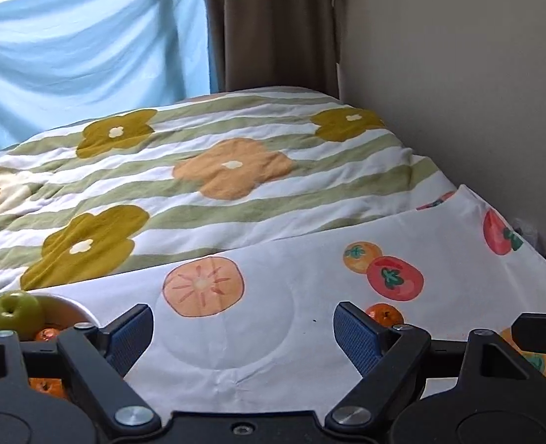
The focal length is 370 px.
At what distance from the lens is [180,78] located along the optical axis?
4.794 ft

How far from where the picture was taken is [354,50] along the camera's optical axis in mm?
1281

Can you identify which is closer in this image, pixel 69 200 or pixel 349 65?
pixel 69 200

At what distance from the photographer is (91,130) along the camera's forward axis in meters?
1.089

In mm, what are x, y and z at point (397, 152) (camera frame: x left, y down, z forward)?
(-305, -170, 854)

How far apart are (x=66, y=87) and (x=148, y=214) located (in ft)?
3.152

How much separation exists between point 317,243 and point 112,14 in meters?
1.348

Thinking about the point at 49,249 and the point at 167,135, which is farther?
the point at 167,135

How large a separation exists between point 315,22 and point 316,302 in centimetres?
132.7

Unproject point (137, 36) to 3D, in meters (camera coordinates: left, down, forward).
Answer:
(0.537, -0.759, 1.288)

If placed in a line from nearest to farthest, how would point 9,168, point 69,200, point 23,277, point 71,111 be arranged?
point 23,277 → point 69,200 → point 9,168 → point 71,111

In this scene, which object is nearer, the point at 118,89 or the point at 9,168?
the point at 9,168

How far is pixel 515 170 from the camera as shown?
2.545 ft

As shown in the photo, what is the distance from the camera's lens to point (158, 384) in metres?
0.267

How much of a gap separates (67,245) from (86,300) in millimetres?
403

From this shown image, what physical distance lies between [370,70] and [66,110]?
4.016 feet

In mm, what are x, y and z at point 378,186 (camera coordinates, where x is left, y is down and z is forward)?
(-233, -79, 790)

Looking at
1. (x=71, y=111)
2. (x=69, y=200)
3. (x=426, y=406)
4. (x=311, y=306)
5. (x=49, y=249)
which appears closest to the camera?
(x=426, y=406)

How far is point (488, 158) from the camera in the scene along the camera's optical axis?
2.817ft

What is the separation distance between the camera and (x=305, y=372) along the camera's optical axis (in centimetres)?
27.9

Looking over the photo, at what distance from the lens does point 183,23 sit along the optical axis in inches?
52.57

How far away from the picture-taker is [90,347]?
0.279 ft

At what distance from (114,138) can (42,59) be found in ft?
1.981
